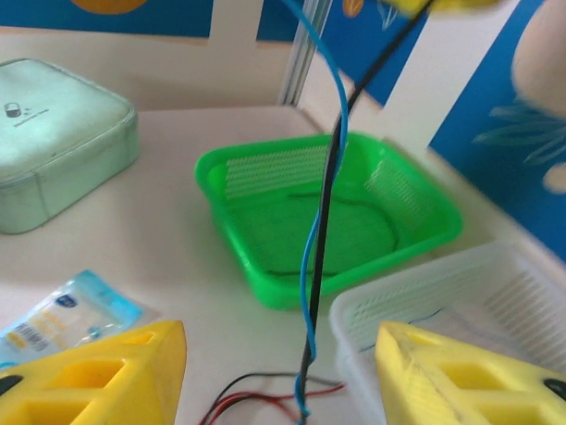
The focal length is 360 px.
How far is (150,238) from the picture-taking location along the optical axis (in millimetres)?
506

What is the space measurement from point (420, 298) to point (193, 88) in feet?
2.076

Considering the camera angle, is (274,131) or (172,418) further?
(274,131)

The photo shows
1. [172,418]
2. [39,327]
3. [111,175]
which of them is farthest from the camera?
[111,175]

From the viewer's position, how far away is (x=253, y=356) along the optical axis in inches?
16.75

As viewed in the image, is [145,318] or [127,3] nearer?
[145,318]

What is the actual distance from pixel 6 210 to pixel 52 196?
53mm

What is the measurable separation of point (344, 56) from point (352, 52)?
26 mm

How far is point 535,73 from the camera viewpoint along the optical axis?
48.0cm

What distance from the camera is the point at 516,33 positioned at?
1.610ft

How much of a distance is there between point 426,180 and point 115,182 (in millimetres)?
507

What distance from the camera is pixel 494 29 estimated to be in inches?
20.20

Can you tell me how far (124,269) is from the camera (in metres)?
0.461

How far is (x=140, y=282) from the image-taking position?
1.491 ft

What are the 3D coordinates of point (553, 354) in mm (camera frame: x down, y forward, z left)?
(191, 493, -364)

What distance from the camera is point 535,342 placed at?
50.9 centimetres

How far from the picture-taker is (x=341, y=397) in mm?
418

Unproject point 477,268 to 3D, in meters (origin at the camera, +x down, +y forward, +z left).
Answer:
(0.078, 0.511, -0.273)

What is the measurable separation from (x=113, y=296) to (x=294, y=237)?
0.271 metres

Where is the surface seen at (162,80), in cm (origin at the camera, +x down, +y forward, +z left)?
(-27.8, 75.4, 25.4)

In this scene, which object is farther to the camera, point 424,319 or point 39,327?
point 424,319

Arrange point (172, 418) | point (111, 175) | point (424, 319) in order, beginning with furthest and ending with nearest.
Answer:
point (111, 175) > point (424, 319) > point (172, 418)

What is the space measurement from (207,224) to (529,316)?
1.576 ft
